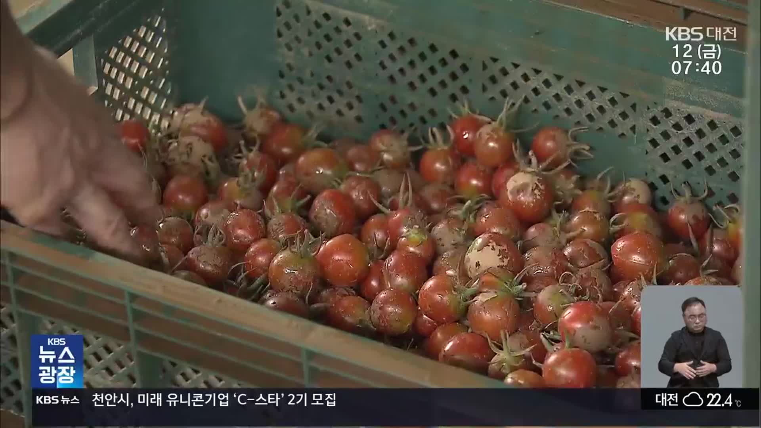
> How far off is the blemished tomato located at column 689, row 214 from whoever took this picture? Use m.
Approximately 0.90 m.
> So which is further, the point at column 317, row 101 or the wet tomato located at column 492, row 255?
The more distant is the point at column 317, row 101.
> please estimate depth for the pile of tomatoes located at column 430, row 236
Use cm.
Looks like 89 cm.
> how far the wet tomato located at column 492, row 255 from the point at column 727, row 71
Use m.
Close to 0.18 m.
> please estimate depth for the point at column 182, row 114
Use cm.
99 cm from the camera.
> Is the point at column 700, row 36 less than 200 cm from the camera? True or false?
True.
